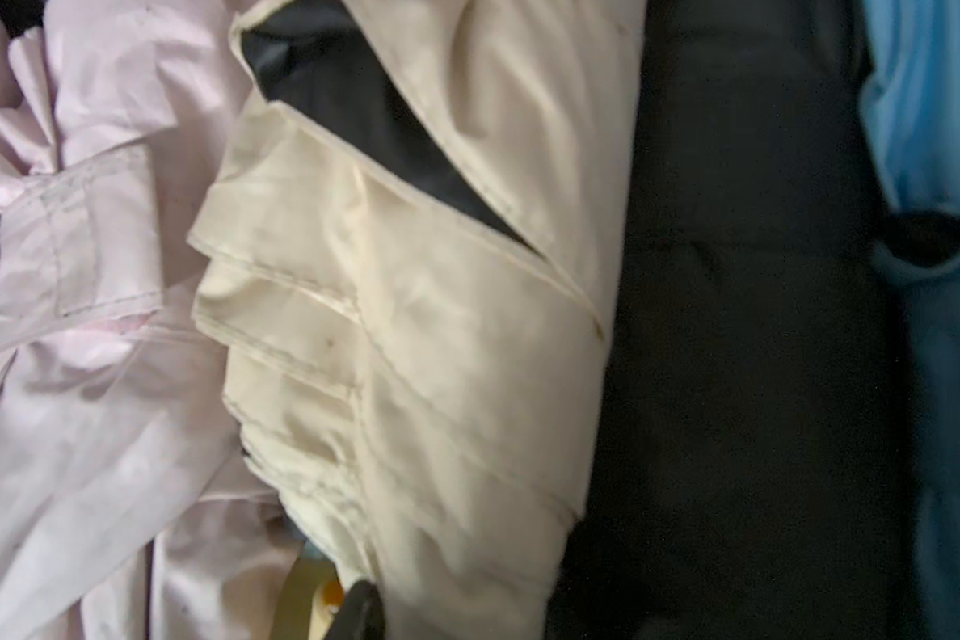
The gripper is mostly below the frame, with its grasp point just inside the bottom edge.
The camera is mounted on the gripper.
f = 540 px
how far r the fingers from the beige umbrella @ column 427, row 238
6.2 centimeters.

